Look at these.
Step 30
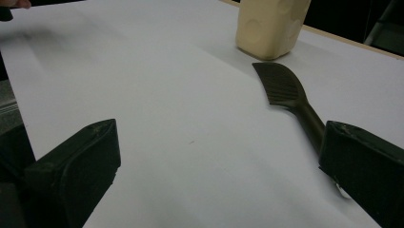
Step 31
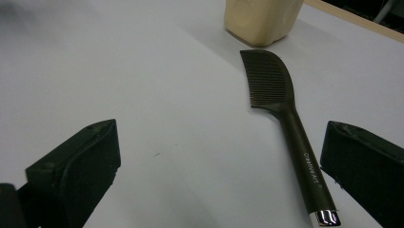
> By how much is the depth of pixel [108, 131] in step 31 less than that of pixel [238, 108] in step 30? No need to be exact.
6 in
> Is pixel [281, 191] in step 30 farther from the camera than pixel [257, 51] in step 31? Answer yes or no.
No
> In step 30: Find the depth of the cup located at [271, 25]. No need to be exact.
11 in
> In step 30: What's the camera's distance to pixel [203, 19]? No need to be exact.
18 in
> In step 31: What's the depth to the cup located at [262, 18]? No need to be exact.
10 in
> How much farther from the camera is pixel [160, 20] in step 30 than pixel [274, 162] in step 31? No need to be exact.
10 in
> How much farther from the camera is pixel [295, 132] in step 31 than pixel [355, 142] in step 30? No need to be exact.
4 in
